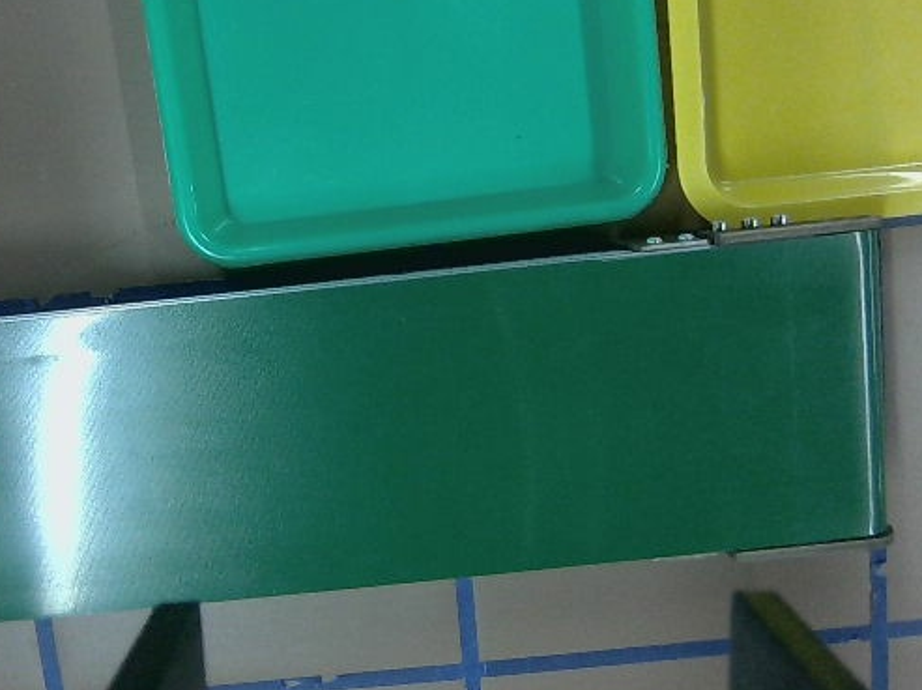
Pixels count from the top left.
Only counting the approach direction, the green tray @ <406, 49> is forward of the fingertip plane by 317 mm.
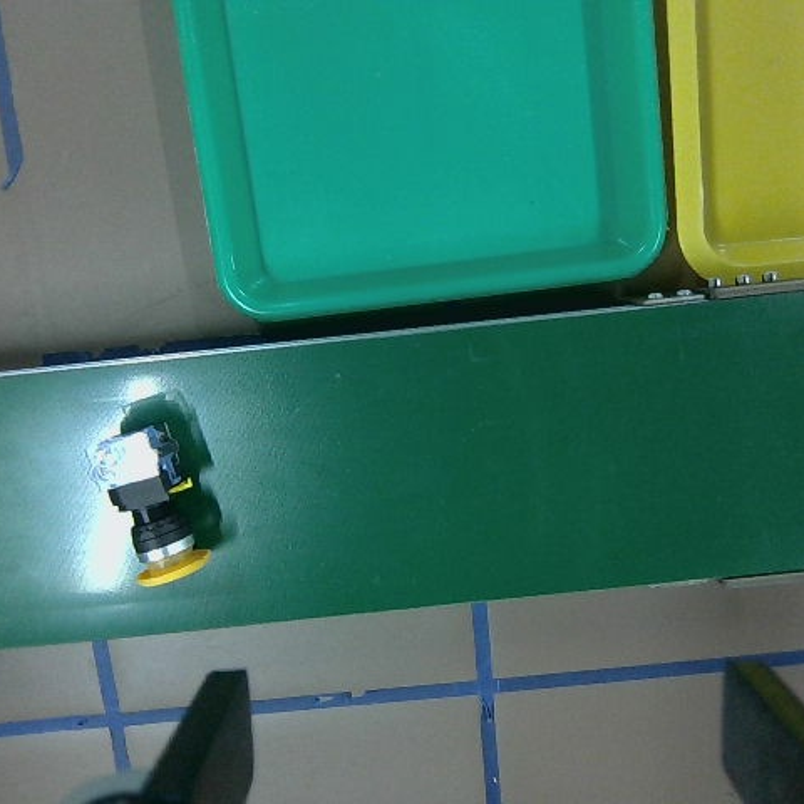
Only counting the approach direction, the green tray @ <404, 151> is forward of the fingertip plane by 307 mm.
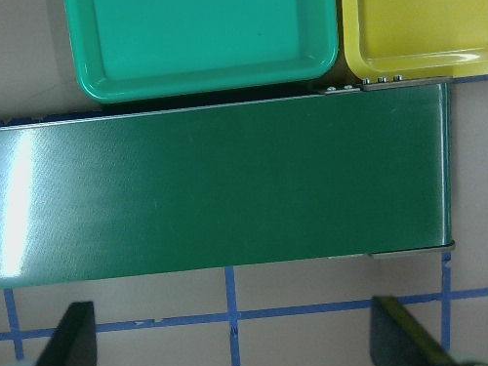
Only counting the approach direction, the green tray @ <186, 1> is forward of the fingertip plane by 309 mm.
